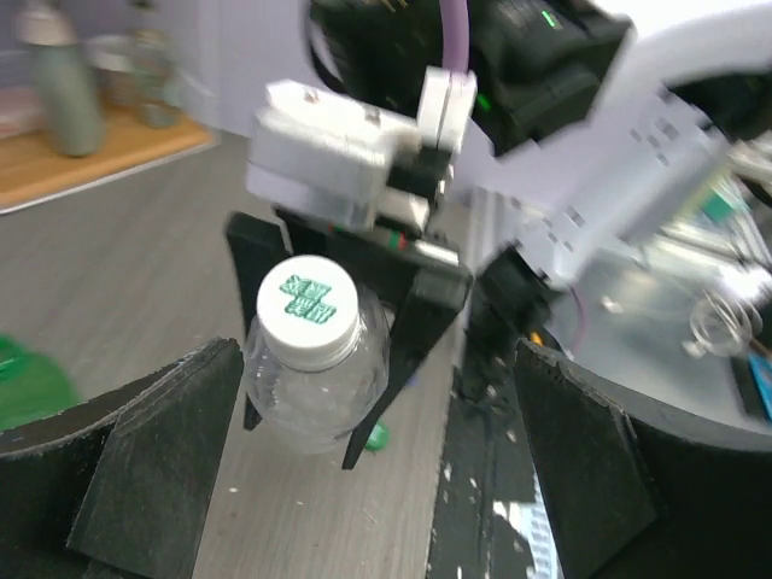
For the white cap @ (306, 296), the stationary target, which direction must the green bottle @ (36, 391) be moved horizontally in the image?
Right.
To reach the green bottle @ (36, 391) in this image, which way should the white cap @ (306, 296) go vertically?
Down.
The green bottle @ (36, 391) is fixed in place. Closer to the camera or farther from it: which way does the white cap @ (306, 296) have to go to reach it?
Farther.
